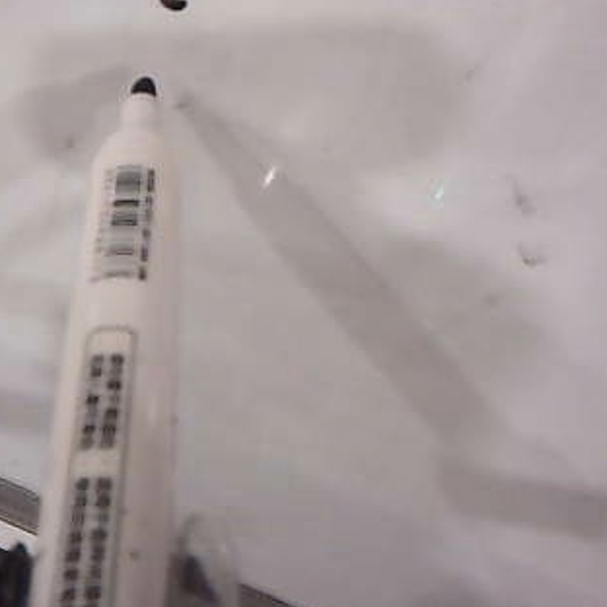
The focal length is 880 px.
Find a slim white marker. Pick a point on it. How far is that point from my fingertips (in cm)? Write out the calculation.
Where the fingertips would meet: pixel (91, 582), depth ≈ 9.6 cm
Slim white marker: pixel (106, 534), depth ≈ 9.5 cm
Forward = object depth - fingertip depth = 9.5 - 9.6 = -0.1 cm
Right of the fingertips ≈ 0.2 cm
Down from the fingertips ≈ -0.6 cm
Straight-line distance = √(forward² + right² + down²) = √((-0.1)² + 0.2² + (-0.6)²) = 0.6 cm
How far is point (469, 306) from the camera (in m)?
0.192
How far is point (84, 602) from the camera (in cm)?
8.8
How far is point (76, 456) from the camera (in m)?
0.103
